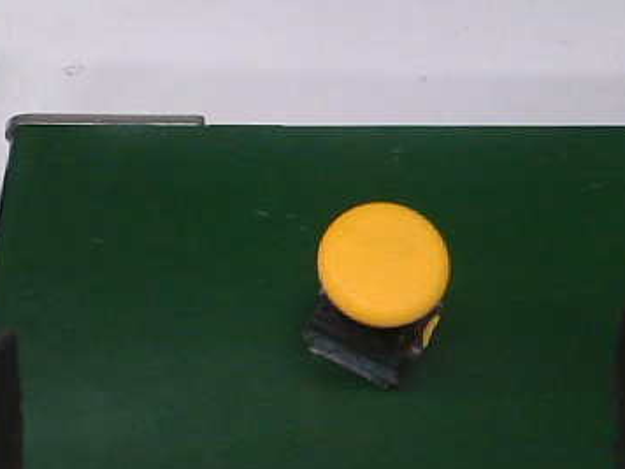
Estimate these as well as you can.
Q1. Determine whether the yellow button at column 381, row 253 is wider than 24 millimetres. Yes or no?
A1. yes

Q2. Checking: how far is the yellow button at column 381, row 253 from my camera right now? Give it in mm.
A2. 265 millimetres

